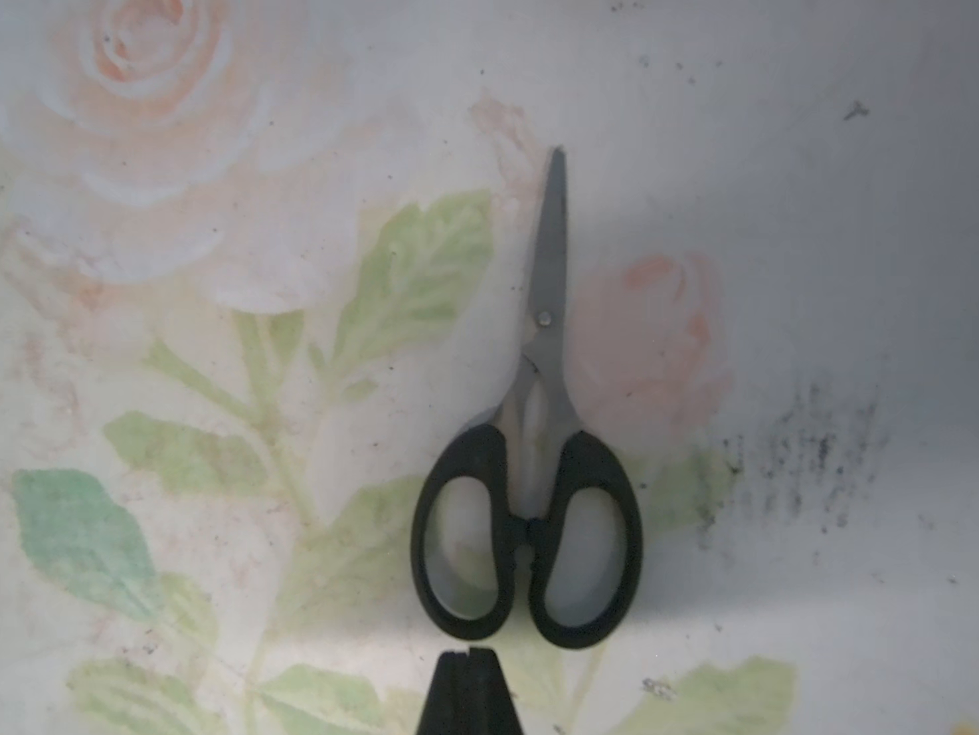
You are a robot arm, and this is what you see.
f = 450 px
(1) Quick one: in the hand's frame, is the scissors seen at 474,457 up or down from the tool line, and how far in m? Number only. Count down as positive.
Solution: -0.024
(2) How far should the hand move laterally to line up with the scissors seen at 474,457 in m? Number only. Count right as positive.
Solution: 0.005
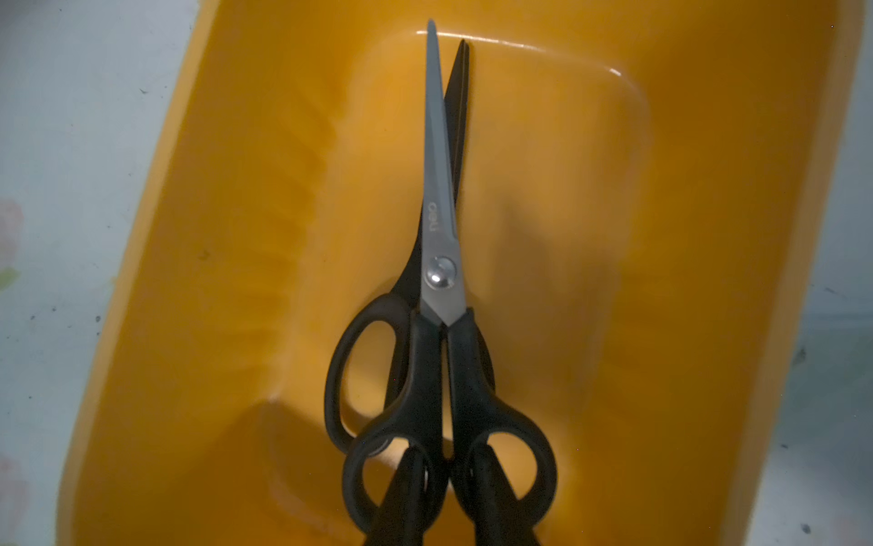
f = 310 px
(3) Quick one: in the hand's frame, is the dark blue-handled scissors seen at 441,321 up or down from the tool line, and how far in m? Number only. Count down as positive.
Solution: -0.038
